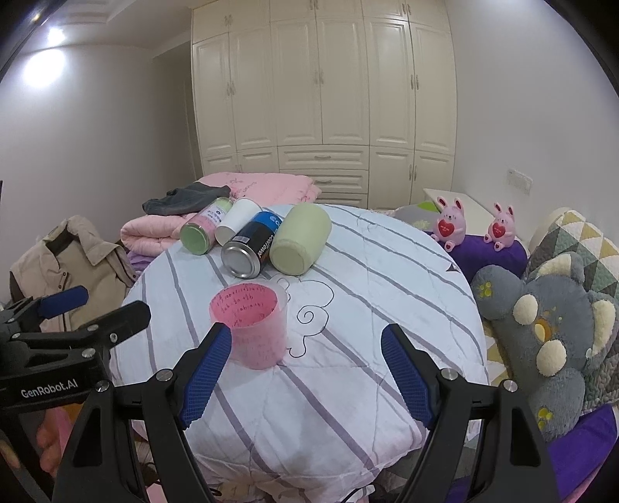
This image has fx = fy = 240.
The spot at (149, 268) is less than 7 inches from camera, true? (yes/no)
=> No.
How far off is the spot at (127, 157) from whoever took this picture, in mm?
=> 2085
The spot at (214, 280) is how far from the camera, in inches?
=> 14
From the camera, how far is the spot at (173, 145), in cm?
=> 280
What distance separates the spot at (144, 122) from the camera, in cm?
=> 218
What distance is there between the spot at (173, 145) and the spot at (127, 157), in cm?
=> 88
